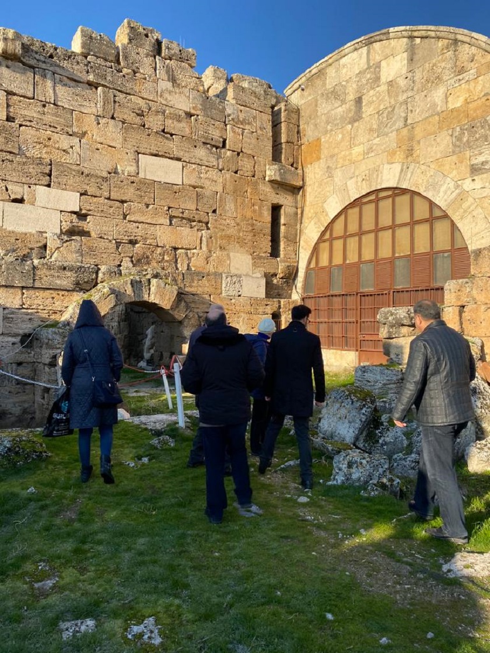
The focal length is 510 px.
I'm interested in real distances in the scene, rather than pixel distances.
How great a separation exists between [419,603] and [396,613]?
20 centimetres

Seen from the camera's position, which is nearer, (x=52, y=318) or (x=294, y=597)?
(x=294, y=597)

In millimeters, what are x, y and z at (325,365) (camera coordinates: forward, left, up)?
(11055, -1750, -847)

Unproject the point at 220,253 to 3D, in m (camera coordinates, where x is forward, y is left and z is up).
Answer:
(10.52, 0.52, 1.52)

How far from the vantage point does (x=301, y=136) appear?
11695 millimetres

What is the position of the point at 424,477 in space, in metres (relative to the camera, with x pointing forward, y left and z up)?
(3.82, -1.35, -1.14)

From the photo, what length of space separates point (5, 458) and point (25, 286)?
4.28 meters

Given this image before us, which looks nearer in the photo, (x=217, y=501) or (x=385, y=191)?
(x=217, y=501)

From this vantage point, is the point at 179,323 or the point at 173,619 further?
the point at 179,323

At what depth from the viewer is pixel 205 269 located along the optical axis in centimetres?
1032

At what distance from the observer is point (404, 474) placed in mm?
4914

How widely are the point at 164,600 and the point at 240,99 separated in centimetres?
1032

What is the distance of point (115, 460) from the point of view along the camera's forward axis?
522cm

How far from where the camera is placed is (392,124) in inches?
389

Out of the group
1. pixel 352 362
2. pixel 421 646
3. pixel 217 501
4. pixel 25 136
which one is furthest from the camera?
pixel 352 362

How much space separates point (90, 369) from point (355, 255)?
735 centimetres

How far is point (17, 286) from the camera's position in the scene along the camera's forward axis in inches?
328

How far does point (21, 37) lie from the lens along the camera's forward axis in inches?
335

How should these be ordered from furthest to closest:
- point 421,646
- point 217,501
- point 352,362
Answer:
point 352,362 > point 217,501 > point 421,646

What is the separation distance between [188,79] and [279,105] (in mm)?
2366

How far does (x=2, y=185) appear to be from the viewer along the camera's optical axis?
8.33 m

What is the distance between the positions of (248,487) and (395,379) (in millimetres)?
4389

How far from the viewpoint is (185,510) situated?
4020 millimetres
